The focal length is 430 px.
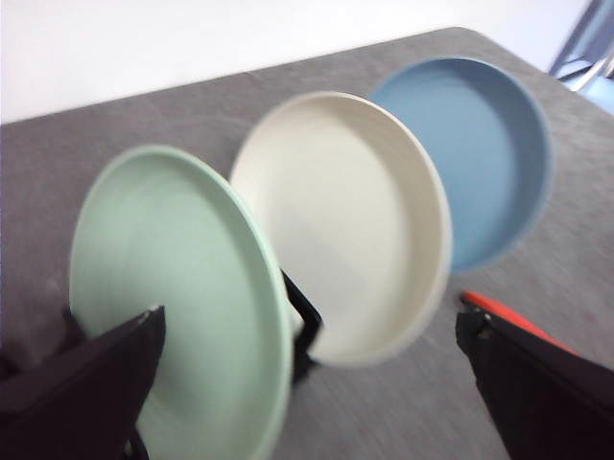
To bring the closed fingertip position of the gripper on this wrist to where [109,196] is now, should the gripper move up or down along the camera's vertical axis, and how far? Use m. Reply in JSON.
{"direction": "up", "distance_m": 0.050}

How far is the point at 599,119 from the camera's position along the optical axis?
74.6 centimetres

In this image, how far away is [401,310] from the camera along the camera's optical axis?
1.033ft

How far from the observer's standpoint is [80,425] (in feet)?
0.298

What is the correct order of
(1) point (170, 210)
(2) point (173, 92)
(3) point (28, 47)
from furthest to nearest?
1. (2) point (173, 92)
2. (3) point (28, 47)
3. (1) point (170, 210)

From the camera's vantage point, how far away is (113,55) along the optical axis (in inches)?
20.45

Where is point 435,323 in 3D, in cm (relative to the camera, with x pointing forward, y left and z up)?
(42.1, -11.7, -9.0)

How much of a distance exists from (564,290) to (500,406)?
16.92 inches

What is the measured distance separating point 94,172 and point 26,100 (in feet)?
0.401

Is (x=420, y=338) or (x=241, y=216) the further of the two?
(x=420, y=338)

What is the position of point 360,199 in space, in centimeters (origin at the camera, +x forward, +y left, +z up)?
(34.6, -3.7, 2.5)

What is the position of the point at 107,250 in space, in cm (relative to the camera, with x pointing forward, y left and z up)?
(31.0, 14.6, -1.4)

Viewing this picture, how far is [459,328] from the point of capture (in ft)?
0.464

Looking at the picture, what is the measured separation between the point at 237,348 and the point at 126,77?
43.8 centimetres

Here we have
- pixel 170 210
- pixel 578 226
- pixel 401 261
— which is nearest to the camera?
pixel 170 210

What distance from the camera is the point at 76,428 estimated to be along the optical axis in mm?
90

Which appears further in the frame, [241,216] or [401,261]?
[401,261]

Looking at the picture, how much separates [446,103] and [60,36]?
413 millimetres

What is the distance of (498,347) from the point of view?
0.362 feet

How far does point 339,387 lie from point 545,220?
35.6cm

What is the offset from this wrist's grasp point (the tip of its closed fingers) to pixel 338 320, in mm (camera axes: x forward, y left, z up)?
(221, -20, -46)

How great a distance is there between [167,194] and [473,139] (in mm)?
293

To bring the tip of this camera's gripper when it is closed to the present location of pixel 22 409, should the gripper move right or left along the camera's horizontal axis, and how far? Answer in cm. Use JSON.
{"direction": "left", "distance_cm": 5.1}

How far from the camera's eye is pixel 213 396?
26.3 centimetres

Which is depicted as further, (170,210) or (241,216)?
(170,210)

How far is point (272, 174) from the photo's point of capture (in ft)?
1.261

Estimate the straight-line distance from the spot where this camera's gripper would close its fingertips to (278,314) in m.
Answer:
0.096
